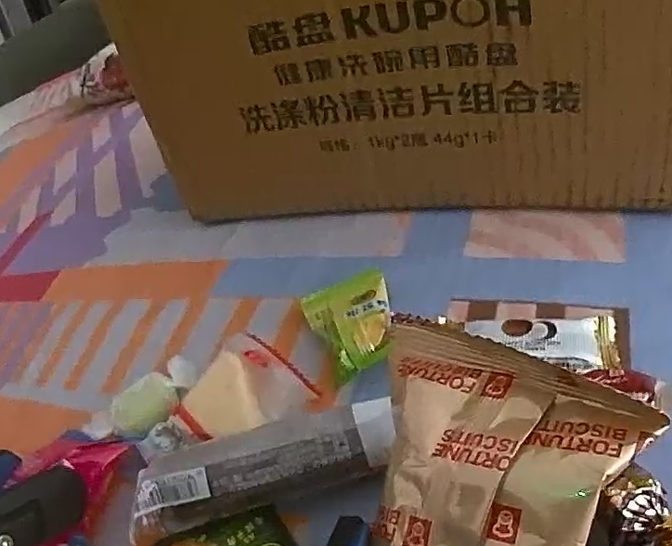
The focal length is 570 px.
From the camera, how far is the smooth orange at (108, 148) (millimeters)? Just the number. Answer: Not found
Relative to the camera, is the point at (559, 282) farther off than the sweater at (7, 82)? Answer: Not in view
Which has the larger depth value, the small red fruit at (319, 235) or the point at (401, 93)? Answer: Small red fruit not found
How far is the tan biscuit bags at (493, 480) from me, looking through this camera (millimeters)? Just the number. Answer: 95
